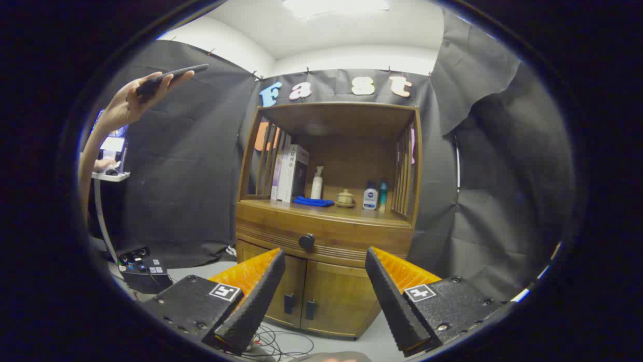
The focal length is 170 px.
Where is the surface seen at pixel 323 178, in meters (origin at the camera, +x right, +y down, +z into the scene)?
(0.007, -0.013, 0.816)

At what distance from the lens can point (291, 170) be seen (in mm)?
686

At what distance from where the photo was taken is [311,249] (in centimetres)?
43.4

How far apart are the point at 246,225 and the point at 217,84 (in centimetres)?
138.9

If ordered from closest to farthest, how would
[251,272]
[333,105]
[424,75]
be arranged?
[251,272] → [333,105] → [424,75]

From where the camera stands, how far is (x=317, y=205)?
2.139ft

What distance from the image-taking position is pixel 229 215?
1261 millimetres

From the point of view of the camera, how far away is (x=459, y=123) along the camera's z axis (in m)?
0.663

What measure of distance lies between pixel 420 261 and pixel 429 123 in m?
1.072

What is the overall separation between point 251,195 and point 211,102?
1.095 meters

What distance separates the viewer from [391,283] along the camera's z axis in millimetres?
80

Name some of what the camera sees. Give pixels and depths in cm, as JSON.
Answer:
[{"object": "drawer", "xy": [324, 235], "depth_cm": 43.0}, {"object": "blue cloth", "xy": [313, 202], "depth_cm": 66.6}, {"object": "cabinet", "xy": [324, 285], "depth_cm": 41.5}]

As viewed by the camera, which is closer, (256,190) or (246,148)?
(246,148)

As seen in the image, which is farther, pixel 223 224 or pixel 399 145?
pixel 223 224

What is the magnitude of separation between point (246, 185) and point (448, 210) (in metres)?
1.066

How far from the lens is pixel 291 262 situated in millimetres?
447

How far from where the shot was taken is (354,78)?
43.52 inches

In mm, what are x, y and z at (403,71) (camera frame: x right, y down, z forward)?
(704, -1119, 1016)
